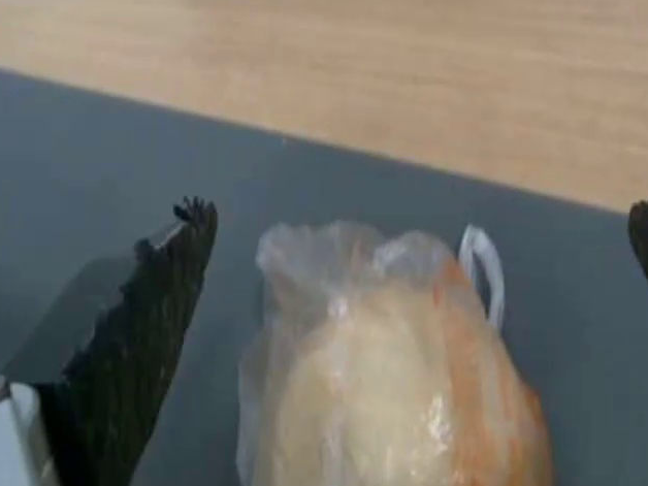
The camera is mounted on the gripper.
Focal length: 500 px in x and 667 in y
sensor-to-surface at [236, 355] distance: 19.3 cm
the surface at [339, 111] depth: 25.7 cm
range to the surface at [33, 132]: 28.7 cm
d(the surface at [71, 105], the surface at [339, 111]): 15.3 cm
